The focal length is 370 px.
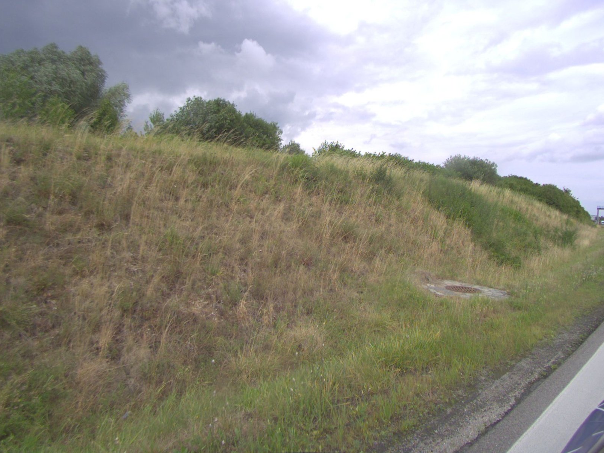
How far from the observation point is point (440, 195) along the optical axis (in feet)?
56.4

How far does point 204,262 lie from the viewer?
21.6ft

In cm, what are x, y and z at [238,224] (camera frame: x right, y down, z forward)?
(-135, -5, 803)

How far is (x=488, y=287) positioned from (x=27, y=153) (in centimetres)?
984

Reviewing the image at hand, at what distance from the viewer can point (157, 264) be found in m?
6.15

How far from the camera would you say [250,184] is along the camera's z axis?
982 centimetres

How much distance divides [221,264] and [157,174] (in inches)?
104

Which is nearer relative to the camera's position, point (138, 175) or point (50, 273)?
point (50, 273)

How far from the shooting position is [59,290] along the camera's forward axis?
196 inches

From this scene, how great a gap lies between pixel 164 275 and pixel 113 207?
5.83 ft

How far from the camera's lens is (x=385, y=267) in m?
8.92

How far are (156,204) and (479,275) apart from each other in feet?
27.0

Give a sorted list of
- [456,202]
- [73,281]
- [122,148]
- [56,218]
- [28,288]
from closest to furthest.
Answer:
1. [28,288]
2. [73,281]
3. [56,218]
4. [122,148]
5. [456,202]

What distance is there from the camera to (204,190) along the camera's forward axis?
28.3 feet

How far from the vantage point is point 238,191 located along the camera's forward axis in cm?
915

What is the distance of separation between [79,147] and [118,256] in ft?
11.0

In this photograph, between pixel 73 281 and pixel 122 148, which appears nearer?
pixel 73 281

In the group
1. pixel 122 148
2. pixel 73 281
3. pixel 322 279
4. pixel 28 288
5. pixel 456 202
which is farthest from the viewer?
pixel 456 202

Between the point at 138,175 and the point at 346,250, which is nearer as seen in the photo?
the point at 138,175

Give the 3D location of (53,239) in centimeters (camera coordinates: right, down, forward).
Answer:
(-373, 18, 568)

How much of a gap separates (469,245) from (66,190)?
12409 millimetres

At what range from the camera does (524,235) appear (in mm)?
17027

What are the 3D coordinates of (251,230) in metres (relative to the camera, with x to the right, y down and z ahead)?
(-1.08, 0.08, 8.14)
